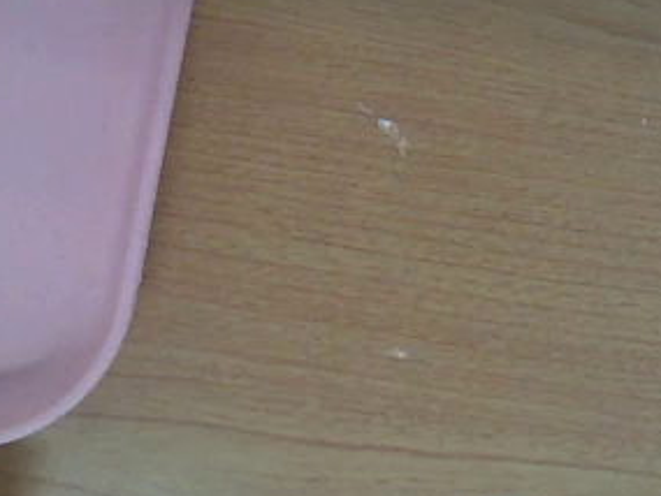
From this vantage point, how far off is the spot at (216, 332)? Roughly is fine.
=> around 0.19 meters
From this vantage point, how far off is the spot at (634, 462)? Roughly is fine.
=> around 0.21 meters
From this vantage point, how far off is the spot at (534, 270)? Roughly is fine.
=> around 0.20 meters
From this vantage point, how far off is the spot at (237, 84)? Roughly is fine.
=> around 0.18 meters
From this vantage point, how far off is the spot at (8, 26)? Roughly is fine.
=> around 0.18 meters
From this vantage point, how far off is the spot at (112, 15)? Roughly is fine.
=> around 0.18 meters
